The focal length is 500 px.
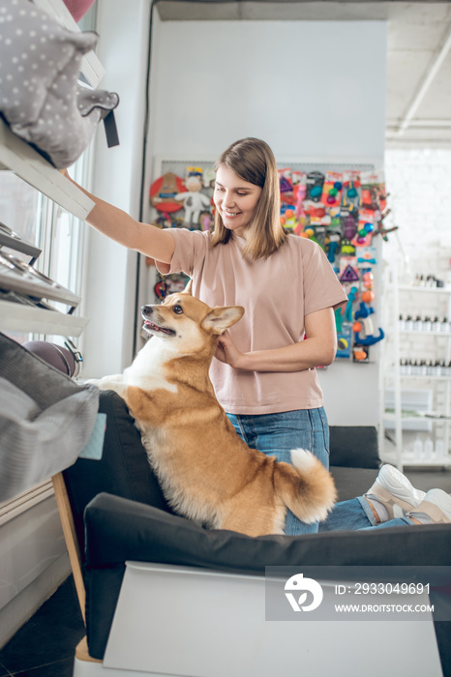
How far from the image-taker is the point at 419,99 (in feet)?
17.6

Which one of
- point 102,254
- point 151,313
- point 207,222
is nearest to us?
point 151,313

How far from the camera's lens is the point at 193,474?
1313mm

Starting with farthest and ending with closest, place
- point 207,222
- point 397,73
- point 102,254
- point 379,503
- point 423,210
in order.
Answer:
1. point 423,210
2. point 397,73
3. point 207,222
4. point 102,254
5. point 379,503

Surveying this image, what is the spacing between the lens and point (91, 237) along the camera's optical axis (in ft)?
10.2

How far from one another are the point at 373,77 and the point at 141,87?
71.5 inches

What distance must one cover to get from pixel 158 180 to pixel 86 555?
125 inches

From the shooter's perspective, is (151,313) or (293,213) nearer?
(151,313)

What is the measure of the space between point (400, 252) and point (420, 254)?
0.89ft

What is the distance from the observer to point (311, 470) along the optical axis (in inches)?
50.9

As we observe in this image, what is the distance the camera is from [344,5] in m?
3.77

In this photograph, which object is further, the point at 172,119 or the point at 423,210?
the point at 423,210

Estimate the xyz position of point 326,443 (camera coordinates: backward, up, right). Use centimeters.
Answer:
(-163, -35, 33)

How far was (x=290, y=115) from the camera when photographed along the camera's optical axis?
3.88 meters

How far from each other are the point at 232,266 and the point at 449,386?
4.47 meters

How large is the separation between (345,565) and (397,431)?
3.80 meters

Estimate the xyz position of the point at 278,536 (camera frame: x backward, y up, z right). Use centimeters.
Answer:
(-102, -41, 11)

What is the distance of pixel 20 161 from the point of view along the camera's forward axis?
31.0 inches

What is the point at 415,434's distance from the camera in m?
5.82

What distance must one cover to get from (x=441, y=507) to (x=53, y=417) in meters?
1.27

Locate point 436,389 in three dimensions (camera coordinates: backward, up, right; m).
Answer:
(-6.59, -0.68, 2.81)

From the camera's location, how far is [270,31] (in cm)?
391
